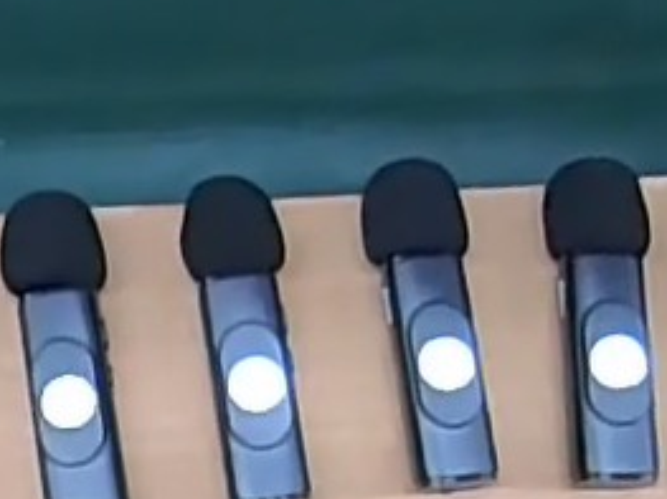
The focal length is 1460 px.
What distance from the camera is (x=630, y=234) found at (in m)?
0.296

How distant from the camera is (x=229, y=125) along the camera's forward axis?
31.0cm

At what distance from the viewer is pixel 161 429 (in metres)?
0.283

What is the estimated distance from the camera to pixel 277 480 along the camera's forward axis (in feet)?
0.892

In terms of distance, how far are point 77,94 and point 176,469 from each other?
8.6 centimetres

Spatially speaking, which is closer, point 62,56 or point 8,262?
point 8,262

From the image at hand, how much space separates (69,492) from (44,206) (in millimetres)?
57

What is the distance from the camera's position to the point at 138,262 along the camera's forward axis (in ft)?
0.966

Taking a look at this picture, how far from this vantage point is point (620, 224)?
0.296 m

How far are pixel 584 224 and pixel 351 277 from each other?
0.154 ft

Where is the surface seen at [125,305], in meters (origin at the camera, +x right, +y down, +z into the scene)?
(-0.042, 0.011, 0.291)

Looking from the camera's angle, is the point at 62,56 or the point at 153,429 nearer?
the point at 153,429

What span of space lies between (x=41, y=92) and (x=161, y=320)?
60 millimetres

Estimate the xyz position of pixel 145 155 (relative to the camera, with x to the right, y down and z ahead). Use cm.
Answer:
(-4.0, -2.0, 30.6)

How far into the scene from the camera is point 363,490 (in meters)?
0.284

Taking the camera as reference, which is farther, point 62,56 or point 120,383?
point 62,56

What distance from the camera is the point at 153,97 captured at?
312 millimetres

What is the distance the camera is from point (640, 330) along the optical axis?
0.285m

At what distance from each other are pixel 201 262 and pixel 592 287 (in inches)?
2.99

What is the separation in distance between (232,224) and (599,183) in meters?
0.074

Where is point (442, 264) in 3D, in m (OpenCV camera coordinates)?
(0.021, 0.003, 0.288)
